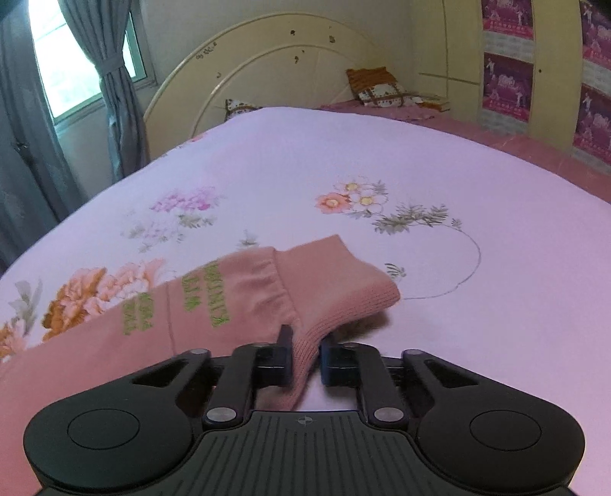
By my estimate, the spot at x=176, y=173 is 0.267 meters from the camera.
By my estimate, the spot at x=440, y=204 is 0.159 meters from the camera.
By my estimate, the spot at x=317, y=208 is 0.175 meters from the camera.
By my estimate, the spot at x=411, y=111 is 1.199 meters from the camera.
By my estimate, the spot at x=447, y=49 is 1.271 meters from the camera.
By my estimate, the spot at x=474, y=272 is 0.119 meters from the camera.
The z-distance from the camera to the spot at x=289, y=118 is 0.322 meters.
